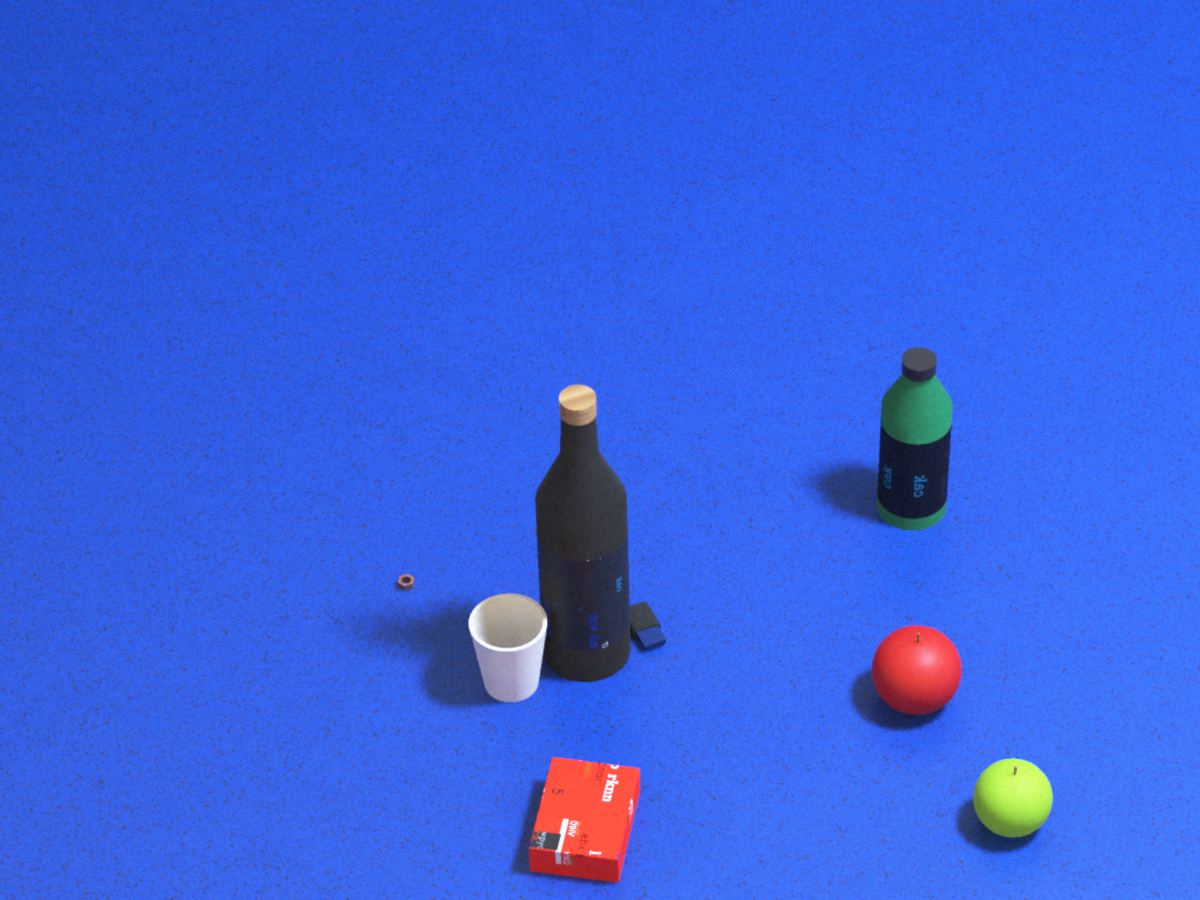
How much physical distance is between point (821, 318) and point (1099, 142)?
1.233 ft

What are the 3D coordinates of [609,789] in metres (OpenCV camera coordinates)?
(0.008, 0.278, 3.108)

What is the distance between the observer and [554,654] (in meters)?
3.224

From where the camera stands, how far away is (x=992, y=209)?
11.987 feet

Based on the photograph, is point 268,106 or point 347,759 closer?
point 347,759

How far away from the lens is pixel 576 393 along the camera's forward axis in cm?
305.1

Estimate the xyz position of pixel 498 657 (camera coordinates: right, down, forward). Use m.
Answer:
(-0.085, 0.173, 3.167)

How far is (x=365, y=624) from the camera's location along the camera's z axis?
3286 millimetres

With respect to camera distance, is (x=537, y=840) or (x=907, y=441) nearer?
(x=537, y=840)

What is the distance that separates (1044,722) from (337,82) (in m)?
1.073

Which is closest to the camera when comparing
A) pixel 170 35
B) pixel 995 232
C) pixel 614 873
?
pixel 614 873

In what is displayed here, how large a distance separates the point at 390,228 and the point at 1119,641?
2.788 ft

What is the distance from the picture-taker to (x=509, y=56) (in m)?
3.835

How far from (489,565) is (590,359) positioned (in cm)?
27.6

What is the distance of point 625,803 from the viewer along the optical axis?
3097mm

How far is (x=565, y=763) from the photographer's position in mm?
3129

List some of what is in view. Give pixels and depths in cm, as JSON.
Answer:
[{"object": "bottle", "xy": [583, 550], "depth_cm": 311.8}, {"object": "cup", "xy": [509, 644], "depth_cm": 323.5}]

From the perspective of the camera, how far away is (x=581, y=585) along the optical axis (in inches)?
123.92
